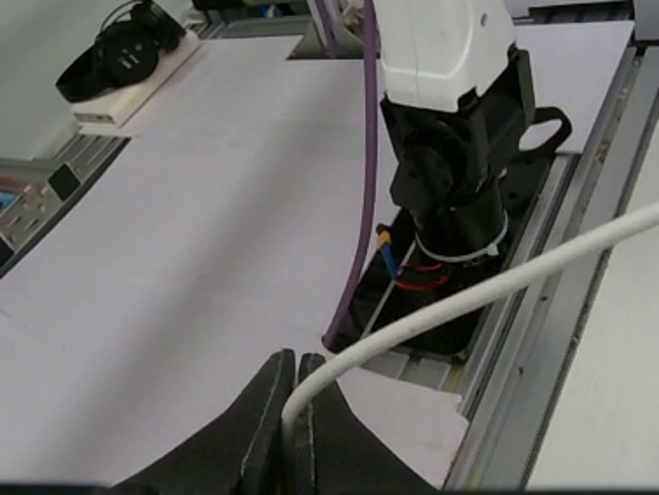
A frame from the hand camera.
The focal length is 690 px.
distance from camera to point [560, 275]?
472mm

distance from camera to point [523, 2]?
695mm

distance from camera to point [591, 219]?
497mm

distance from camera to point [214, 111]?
788mm

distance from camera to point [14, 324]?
620mm

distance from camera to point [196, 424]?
469mm

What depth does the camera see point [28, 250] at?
706mm

